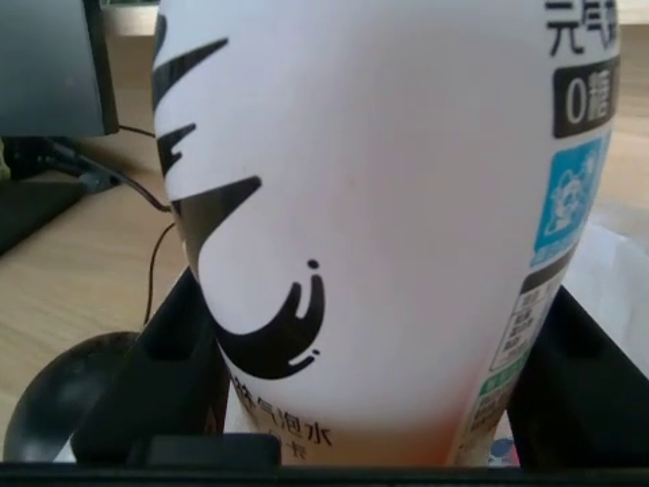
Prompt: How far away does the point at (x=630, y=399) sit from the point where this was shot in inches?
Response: 2.8

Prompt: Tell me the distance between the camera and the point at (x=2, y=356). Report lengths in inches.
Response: 10.6

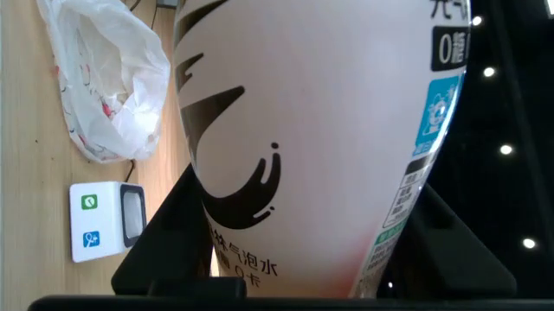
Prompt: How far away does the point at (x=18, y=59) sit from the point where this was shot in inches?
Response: 11.5

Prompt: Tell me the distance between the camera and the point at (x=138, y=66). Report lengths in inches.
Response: 23.2

